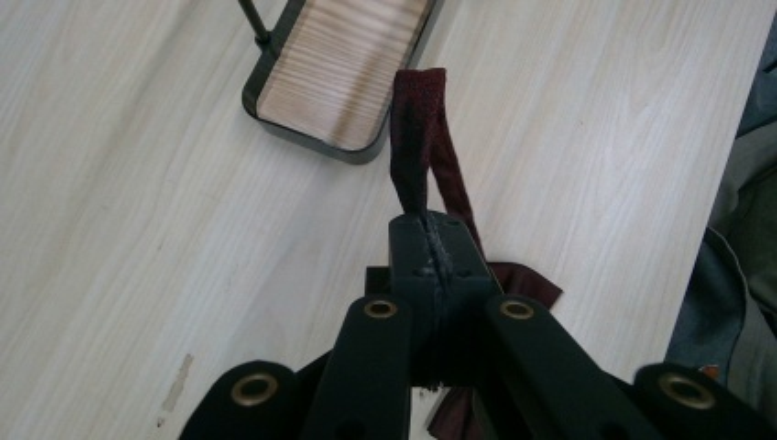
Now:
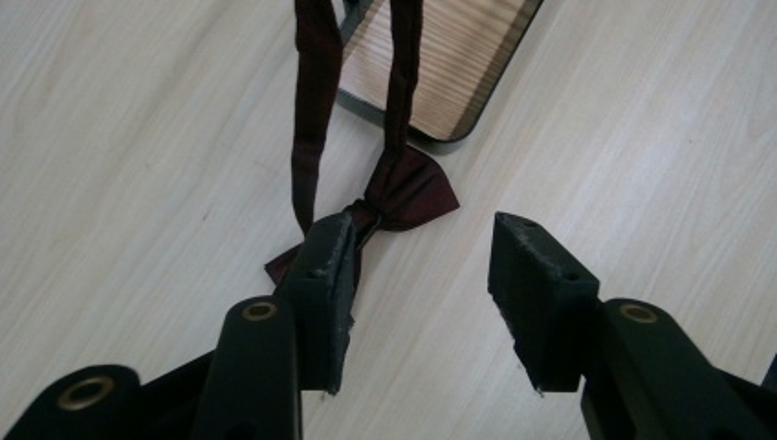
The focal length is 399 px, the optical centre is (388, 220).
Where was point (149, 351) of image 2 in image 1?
[119, 374]
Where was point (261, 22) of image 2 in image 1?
[193, 71]
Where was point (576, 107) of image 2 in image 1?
[477, 106]
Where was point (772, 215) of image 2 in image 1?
[661, 178]
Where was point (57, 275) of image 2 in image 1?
[31, 317]
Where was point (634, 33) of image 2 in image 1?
[520, 36]
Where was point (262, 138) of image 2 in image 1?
[204, 171]
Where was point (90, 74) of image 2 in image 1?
[48, 135]
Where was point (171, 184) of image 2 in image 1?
[127, 222]
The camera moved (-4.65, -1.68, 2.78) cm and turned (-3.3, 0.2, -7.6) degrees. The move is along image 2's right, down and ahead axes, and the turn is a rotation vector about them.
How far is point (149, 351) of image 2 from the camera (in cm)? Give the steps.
Match in image 1: (119, 374)
Lens distortion: small
Corrected for the turn = (119, 374) rotated by (3.3, -0.2, 7.6) degrees = (106, 312)
Shift in x = 106 - 149 = -43 px
Pixels from centre = 106 - 388 = -282 px
Depth = (focal length × move right - pixels from centre × move ahead) / shift = (399 × (-4.65) - (-282) × 2.78) / (-43) = (-1855.35 - (-783.96)) / (-43) = -1071.39 / (-43) = 24.9 cm
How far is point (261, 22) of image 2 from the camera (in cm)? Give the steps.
Match in image 1: (193, 71)
Lens distortion: small
Corrected for the turn = (193, 71) rotated by (3.3, -0.2, 7.6) degrees = (210, 18)
Shift in x = 210 - 261 = -51 px
Pixels from centre = 210 - 388 = -178 px
Depth = (focal length × move right - pixels from centre × move ahead) / shift = (399 × (-4.65) - (-178) × 2.78) / (-51) = (-1855.35 - (-494.84)) / (-51) = -1360.51 / (-51) = 26.7 cm
